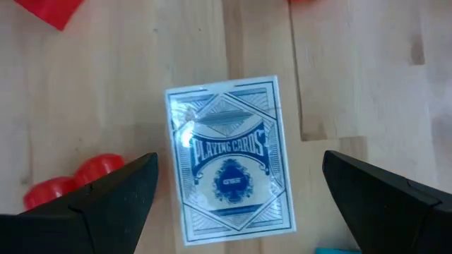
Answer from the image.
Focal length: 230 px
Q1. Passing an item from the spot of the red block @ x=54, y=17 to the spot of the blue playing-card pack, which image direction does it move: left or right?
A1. right

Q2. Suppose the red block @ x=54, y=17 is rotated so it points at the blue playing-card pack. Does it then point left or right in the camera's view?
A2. right

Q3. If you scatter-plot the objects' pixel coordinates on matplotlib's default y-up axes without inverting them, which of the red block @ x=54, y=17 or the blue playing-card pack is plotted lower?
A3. the red block

